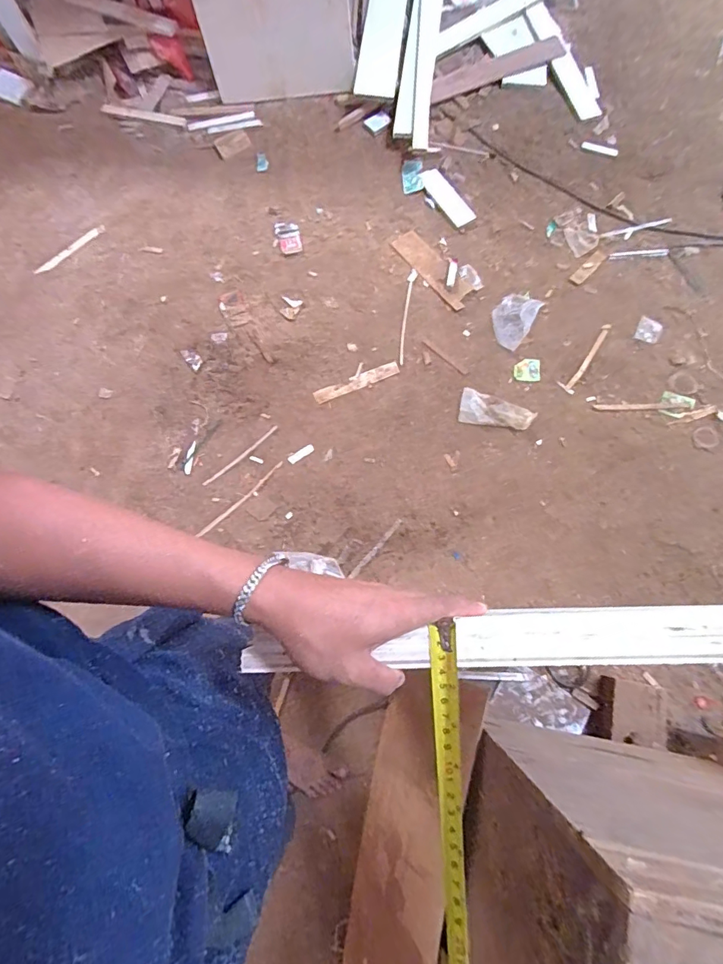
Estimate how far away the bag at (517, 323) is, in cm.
149.8
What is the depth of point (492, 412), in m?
1.394
